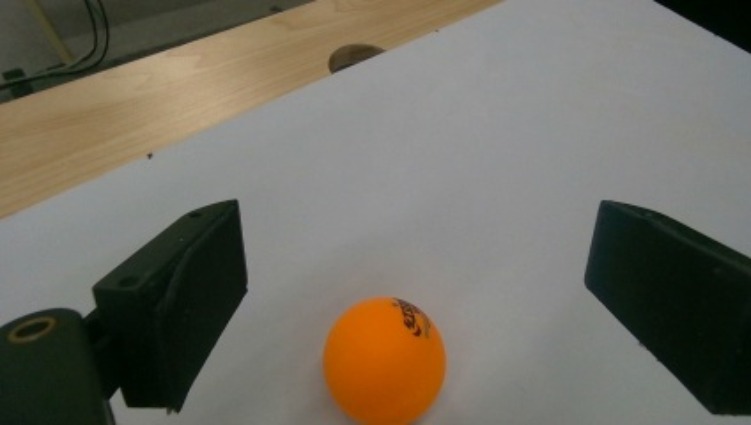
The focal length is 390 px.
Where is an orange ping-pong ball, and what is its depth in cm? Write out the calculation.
Position in the image: (385, 360)
Endpoints: (323, 361), (445, 361)
Size in the image = 445 − 323 = 122 px
Actual size ≈ 3.9 cm
Depth = focal length × actual size ÷ size in the image = 390 × 3.9 ÷ 122 = 12.5 cm
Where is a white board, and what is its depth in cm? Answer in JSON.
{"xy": [534, 133], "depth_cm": 22.5}
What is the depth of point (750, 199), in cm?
21.4
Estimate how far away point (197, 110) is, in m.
0.239
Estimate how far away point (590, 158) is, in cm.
21.9
